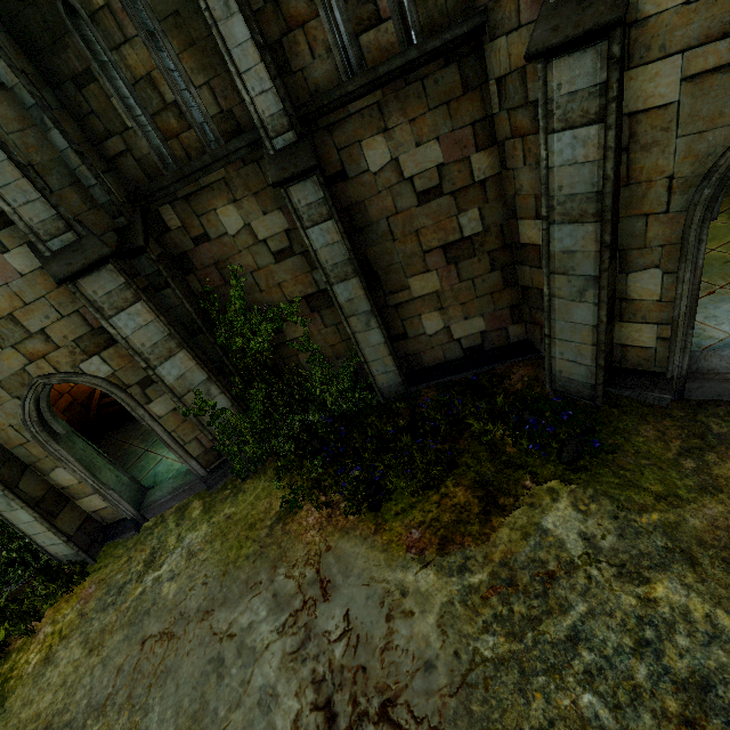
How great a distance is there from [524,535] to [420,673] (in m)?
2.24

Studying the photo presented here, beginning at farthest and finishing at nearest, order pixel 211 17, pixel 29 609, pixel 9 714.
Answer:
pixel 29 609, pixel 9 714, pixel 211 17

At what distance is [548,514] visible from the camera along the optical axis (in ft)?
17.6

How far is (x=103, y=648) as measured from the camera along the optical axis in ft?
21.5

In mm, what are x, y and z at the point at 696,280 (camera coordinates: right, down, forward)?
(4645, -1191, 5117)

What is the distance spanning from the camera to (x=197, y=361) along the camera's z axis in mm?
7633

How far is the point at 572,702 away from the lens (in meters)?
3.88

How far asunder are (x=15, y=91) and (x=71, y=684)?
9830mm

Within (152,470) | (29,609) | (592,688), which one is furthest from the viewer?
(152,470)

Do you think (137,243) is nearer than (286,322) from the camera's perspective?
Yes

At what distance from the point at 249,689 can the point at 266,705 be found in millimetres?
378

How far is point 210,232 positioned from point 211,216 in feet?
1.04

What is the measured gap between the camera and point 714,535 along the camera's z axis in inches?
182

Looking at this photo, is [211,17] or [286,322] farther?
[286,322]

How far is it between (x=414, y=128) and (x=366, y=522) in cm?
683

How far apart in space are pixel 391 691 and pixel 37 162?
377 inches

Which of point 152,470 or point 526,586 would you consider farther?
point 152,470

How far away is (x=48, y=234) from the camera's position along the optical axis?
20.2 feet

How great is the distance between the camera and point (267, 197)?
22.7 feet

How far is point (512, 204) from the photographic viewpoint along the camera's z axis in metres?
6.57

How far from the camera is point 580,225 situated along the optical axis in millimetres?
5145

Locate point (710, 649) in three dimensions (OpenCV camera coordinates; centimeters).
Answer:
(366, 302, 387)

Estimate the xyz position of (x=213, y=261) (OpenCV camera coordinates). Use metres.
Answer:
(-3.18, -2.17, 7.68)
